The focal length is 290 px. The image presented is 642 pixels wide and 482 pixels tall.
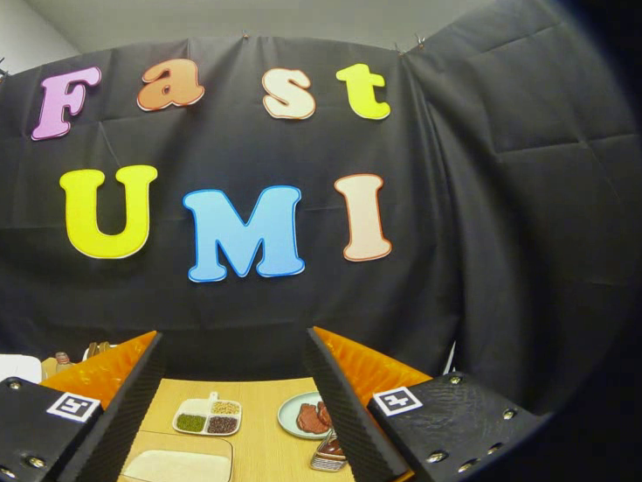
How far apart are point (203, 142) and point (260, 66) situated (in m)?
0.436

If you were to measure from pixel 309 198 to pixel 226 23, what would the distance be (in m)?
1.661

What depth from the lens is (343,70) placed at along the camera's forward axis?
99.5cm

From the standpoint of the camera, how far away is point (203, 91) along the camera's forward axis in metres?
0.770

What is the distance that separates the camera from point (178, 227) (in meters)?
0.748

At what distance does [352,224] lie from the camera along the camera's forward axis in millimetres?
944

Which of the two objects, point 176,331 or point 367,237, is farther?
point 367,237

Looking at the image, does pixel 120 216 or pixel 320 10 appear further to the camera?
pixel 320 10

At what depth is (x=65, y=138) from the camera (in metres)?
0.602

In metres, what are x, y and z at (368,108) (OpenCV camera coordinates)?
(0.223, -0.571, 1.011)

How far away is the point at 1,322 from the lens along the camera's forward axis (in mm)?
470

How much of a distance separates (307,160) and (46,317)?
3.574 feet

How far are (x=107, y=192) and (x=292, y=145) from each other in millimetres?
620

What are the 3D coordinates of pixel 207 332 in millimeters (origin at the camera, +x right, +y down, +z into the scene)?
(-326, 327, 779)

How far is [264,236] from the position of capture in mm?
838

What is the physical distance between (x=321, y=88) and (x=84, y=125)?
0.894 m

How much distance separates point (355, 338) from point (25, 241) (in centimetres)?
120.1

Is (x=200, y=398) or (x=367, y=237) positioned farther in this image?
(x=367, y=237)

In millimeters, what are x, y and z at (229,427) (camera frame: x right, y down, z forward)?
(-160, 496, 501)

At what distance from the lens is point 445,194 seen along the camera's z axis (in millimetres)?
1010

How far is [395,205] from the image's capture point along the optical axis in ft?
3.310
